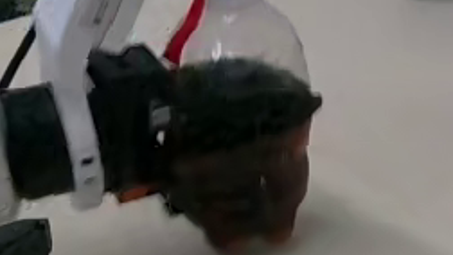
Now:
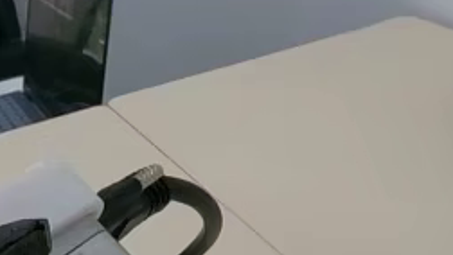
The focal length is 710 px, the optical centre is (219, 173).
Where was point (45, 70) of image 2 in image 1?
out of view
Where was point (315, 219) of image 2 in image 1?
hidden
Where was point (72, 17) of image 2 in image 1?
out of view
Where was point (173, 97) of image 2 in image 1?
out of view
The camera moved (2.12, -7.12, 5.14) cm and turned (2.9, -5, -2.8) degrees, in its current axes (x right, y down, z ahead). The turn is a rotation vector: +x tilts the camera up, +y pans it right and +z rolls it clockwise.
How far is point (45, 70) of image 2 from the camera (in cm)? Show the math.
Match in image 1: out of view, so can't triangulate
Depth by eye ~ 97.2 cm
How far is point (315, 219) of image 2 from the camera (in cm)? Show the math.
Match in image 1: hidden, so can't triangulate
Depth by eye ~ 47.8 cm
